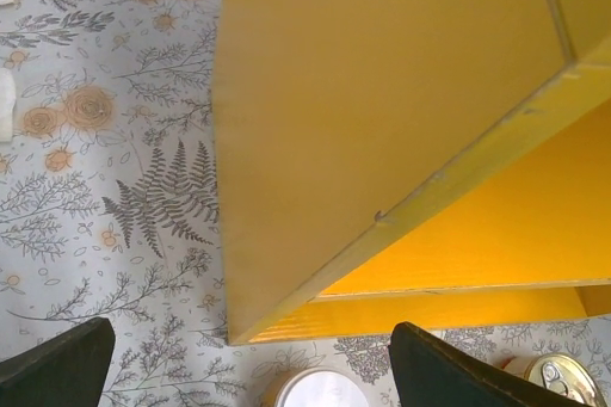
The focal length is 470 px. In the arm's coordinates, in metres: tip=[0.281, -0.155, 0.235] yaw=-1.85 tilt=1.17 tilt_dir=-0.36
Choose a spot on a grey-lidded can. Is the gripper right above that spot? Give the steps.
Grey-lidded can: at (555, 372)
Going straight down, the gripper lands at: (194, 378)
Gap right in the picture: about 0.287 m
Gap up in the picture: about 0.004 m
Picture right, in the arm's axes = (cos(yaw), sin(yaw)) = (cos(-1.85), sin(-1.85)) = (-0.276, -0.961)
Picture up, in the arm's axes = (-sin(yaw), cos(yaw)) = (0.961, -0.276)
Move = gap right * picture right + gap up * picture up = 0.287 * (-0.276, -0.961) + 0.004 * (0.961, -0.276) = (-0.075, -0.277) m
Goal = tip + move = (0.281, -0.155) + (-0.075, -0.277) = (0.206, -0.432) m
Length of the move = sqrt((-0.075)^2 + (-0.277)^2) = 0.287 m
Lined up (within 0.02 m)? 0.287 >= 0.02, so no
